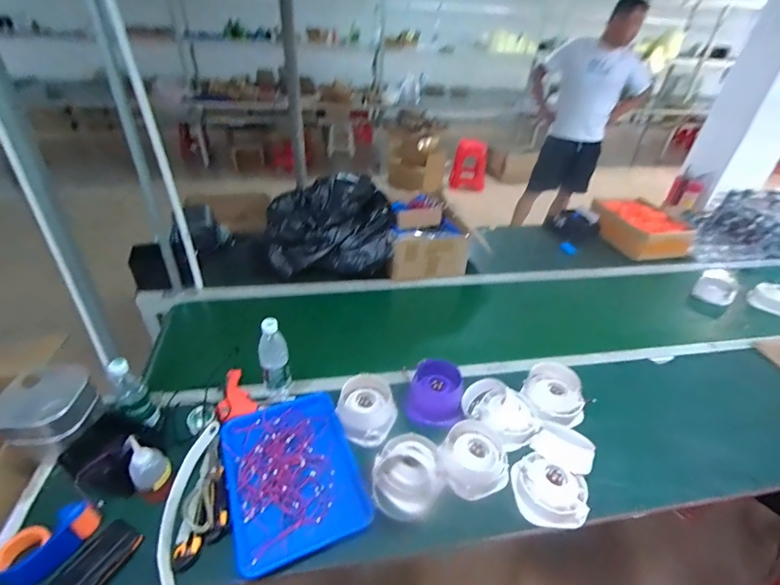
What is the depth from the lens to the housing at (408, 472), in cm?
82.3
